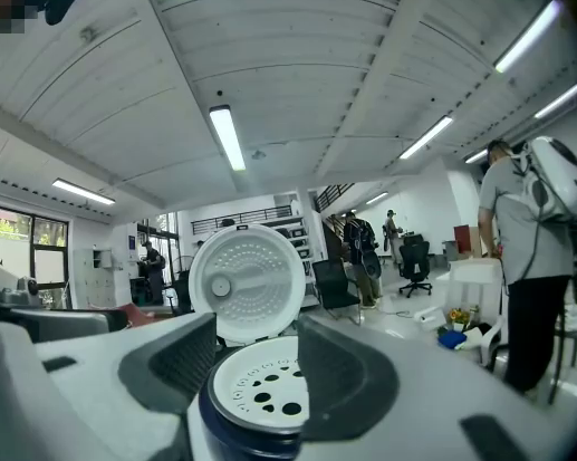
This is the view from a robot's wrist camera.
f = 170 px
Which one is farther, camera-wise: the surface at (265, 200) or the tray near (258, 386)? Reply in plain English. Between the tray near (258, 386) and the surface at (265, 200), the one that lies farther from the camera is the surface at (265, 200).
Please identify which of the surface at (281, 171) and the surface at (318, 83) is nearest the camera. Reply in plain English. For the surface at (281, 171) versus the surface at (318, 83), closer to the camera is the surface at (318, 83).
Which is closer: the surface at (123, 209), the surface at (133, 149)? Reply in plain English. The surface at (123, 209) and the surface at (133, 149) differ in depth, and the closer of them is the surface at (133, 149).
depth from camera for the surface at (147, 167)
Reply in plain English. The estimated depth of the surface at (147, 167) from the camera is 2.04 meters.
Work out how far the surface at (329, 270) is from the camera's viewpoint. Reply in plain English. Judging by eye, the surface at (329, 270) is 2.61 meters from the camera.
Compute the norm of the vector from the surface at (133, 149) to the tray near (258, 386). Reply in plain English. From the surface at (133, 149) to the tray near (258, 386) it is 2.78 meters.
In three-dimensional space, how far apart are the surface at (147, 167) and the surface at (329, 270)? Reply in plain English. A straight line from the surface at (147, 167) to the surface at (329, 270) would be 3.36 meters long.
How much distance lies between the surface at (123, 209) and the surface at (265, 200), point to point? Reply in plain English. The surface at (123, 209) and the surface at (265, 200) sit about 3.87 meters from each other.
